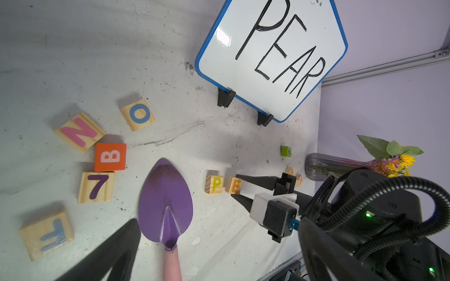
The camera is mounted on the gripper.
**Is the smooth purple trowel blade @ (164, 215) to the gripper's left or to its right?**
Should be left.

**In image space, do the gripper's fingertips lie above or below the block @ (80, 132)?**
The gripper's fingertips appear below the block @ (80, 132) in the image.

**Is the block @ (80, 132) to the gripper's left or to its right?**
Should be left.

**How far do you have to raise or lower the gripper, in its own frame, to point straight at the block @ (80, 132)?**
Just 20 mm up.

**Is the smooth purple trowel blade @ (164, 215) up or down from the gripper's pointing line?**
You'd move down.

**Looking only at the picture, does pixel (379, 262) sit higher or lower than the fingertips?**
In the picture, pixel (379, 262) appears lower than the fingertips.

